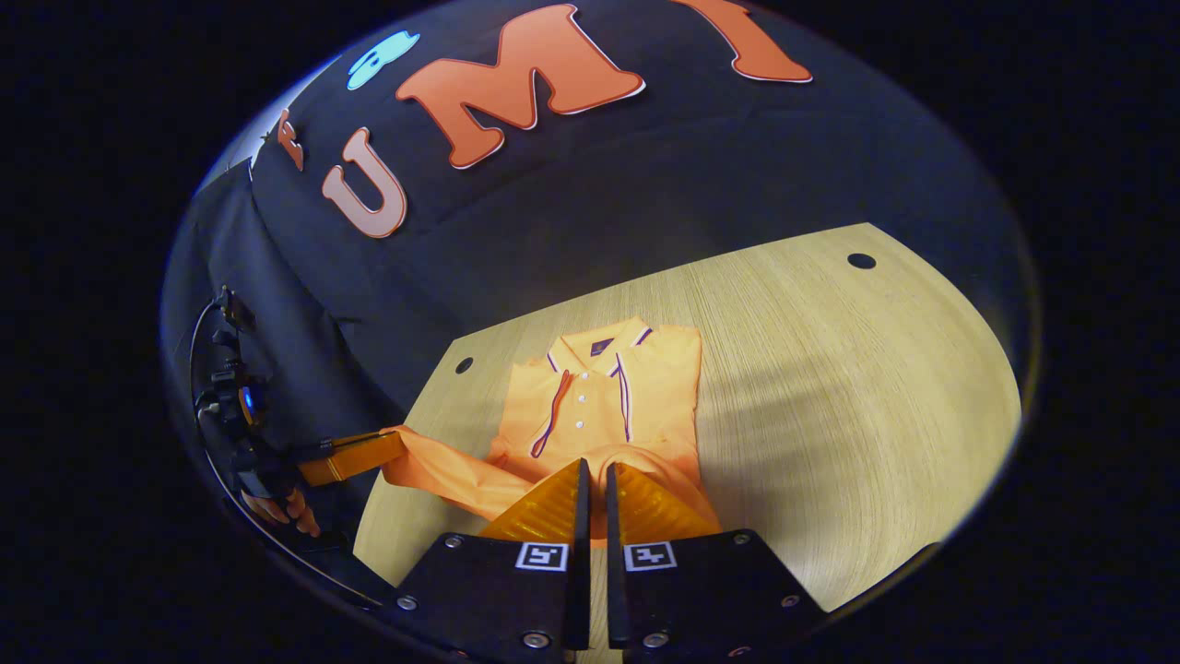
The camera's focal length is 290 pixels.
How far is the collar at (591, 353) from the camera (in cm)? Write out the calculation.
Actual size ≈ 16.0 cm
Opposite edges: (550, 364), (644, 340)
Apparent size = √((644 - 550)² + (364 - 340)²) = 97 px
Depth = focal length × actual size / apparent size = 290 × 16.0 / 97 = 47.8 cm
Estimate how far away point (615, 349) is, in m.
0.441
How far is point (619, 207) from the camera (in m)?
0.462
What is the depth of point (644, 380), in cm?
37.1
